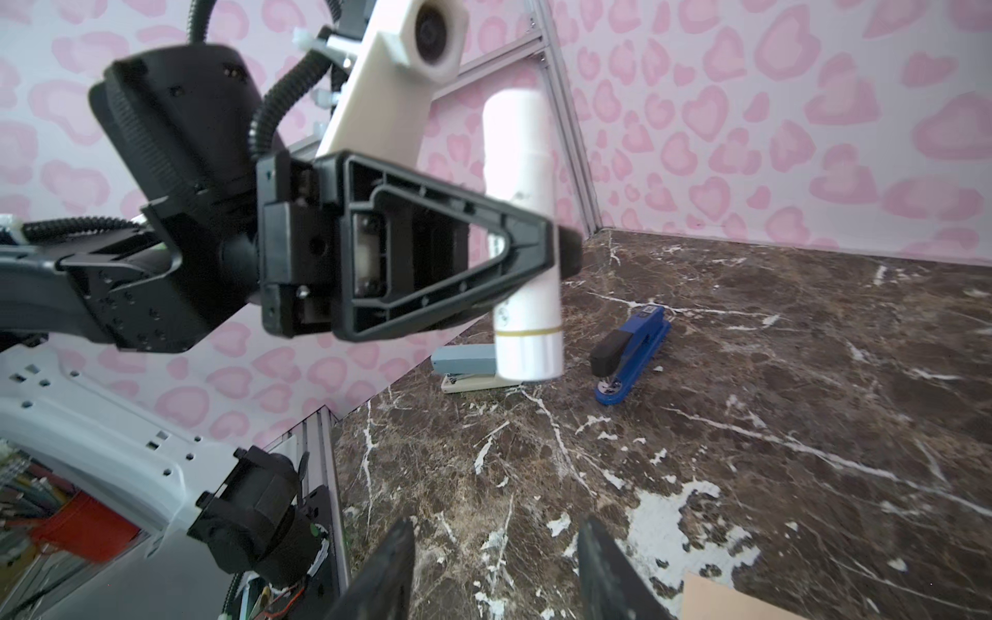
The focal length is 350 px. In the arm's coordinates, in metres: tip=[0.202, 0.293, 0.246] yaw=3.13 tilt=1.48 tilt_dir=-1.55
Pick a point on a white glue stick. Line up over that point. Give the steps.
White glue stick: pixel (518, 171)
Spot straight below the gripper: below the picture
Offset right in the picture ~ 0.036 m
Offset up in the picture ~ 0.065 m
Picture right, in the arm's axes = (cos(yaw), sin(yaw)) = (cos(3.13), sin(3.13)) = (-1.000, 0.012)
Picture up, in the arm's axes = (-sin(yaw), cos(yaw)) = (-0.012, -1.000)
Move = offset right * picture right + offset up * picture up = 0.036 * (-1.000, 0.012) + 0.065 * (-0.012, -1.000) = (-0.037, -0.065) m
Goal = tip + move = (0.202, 0.293) + (-0.037, -0.065) = (0.165, 0.228) m
Length of the move = sqrt((-0.037)**2 + (-0.065)**2) = 0.075 m
Lined up already (within 0.02 m)? 0.075 >= 0.02, so no
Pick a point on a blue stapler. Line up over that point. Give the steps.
Blue stapler: pixel (628, 347)
Spot straight below the gripper: below the picture
Offset right in the picture ~ 0.089 m
Offset up in the picture ~ 0.277 m
Picture right, in the arm's axes = (cos(yaw), sin(yaw)) = (cos(3.13), sin(3.13)) = (-1.000, 0.012)
Picture up, in the arm's axes = (-sin(yaw), cos(yaw)) = (-0.012, -1.000)
Move = offset right * picture right + offset up * picture up = 0.089 * (-1.000, 0.012) + 0.277 * (-0.012, -1.000) = (-0.092, -0.276) m
Goal = tip + move = (0.202, 0.293) + (-0.092, -0.276) = (0.110, 0.017) m
Length of the move = sqrt((-0.092)**2 + (-0.276)**2) = 0.291 m
Lined up already (within 0.02 m)? 0.291 >= 0.02, so no
